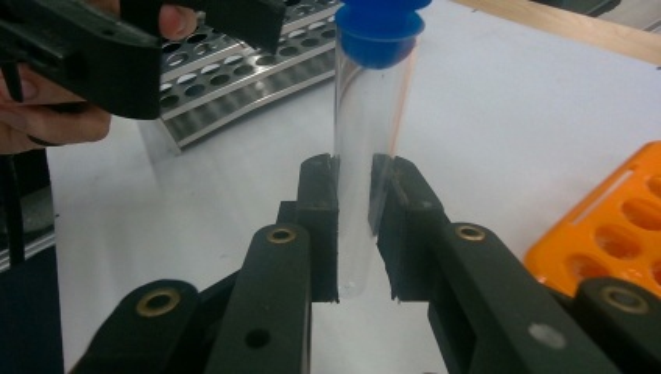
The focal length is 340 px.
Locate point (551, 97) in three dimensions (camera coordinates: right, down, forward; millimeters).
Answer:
(190, -77, 289)

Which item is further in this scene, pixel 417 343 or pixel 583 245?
pixel 417 343

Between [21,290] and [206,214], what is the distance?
0.162 m

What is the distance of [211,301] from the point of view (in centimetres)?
6.4

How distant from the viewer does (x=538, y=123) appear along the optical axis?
0.270 m

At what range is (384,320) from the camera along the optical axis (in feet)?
0.613

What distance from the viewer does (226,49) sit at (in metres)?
0.274

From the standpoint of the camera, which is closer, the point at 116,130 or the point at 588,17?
the point at 116,130

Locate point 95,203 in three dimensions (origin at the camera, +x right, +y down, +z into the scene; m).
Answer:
(-0.195, 0.014, 0.280)

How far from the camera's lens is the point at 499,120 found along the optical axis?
0.278m

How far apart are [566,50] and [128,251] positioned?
42.8cm

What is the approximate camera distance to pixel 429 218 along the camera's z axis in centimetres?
7.5

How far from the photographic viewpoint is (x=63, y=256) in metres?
0.248

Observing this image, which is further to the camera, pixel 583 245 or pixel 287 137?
pixel 287 137

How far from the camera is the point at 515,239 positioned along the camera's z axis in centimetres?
20.7

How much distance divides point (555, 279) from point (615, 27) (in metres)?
0.403
